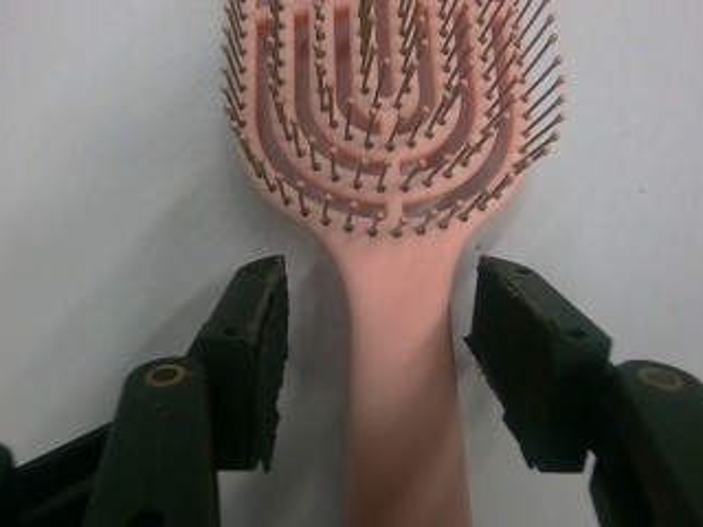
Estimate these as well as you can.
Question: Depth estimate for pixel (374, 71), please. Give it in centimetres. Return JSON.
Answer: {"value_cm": 9.7}

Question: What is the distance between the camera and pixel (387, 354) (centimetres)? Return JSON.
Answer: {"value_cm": 9.0}

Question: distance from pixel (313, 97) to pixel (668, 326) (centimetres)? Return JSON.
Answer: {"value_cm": 10.2}

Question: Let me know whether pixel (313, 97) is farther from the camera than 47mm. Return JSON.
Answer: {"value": true}

